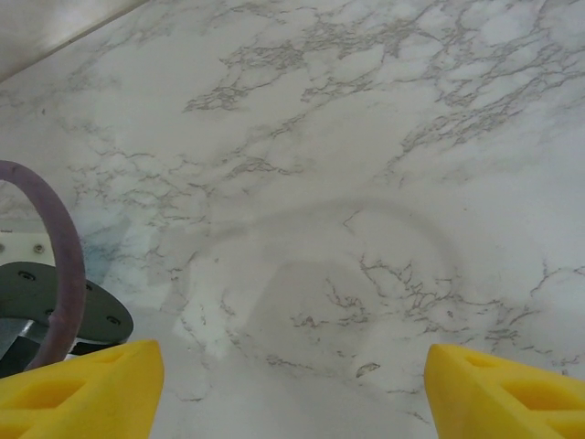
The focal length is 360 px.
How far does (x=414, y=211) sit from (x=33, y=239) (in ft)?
0.76

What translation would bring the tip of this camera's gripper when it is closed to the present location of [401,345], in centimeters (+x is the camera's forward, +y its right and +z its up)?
(10.2, 5.9, -3.1)

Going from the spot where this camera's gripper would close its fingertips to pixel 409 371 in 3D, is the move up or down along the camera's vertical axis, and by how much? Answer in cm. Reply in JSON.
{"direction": "down", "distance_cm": 4.3}

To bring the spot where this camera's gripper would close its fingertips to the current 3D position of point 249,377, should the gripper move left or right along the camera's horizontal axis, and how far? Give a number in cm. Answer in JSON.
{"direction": "left", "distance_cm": 2.8}

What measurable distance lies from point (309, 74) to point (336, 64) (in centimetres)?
2.2

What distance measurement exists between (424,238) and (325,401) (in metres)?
0.11

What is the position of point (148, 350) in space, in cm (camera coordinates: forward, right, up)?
(8.6, -3.4, -3.1)

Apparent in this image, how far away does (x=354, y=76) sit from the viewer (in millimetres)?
258

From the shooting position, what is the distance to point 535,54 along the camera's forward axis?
210 mm

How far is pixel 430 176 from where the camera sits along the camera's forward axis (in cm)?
21.5

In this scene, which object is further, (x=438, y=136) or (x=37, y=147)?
(x=37, y=147)

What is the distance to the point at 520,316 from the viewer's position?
0.18 meters

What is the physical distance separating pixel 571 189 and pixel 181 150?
0.28m

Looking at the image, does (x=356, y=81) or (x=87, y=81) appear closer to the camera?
(x=356, y=81)

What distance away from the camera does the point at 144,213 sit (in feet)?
1.01

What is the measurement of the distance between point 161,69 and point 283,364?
301 millimetres

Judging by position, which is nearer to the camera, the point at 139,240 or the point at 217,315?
the point at 217,315

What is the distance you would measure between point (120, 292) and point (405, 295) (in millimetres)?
225

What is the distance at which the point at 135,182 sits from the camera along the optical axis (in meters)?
0.32

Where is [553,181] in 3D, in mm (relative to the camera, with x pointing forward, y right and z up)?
(188, 138, 22)

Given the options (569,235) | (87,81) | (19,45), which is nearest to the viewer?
(569,235)

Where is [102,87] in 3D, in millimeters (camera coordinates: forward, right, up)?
(390, -207, 148)

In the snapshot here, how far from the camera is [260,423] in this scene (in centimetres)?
21.5

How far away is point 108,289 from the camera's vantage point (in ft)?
0.98

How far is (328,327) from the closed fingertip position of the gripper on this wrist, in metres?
0.13

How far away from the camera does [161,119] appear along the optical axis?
1.093ft

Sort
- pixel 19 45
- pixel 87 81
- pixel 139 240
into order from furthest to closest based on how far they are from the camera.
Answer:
pixel 19 45, pixel 87 81, pixel 139 240
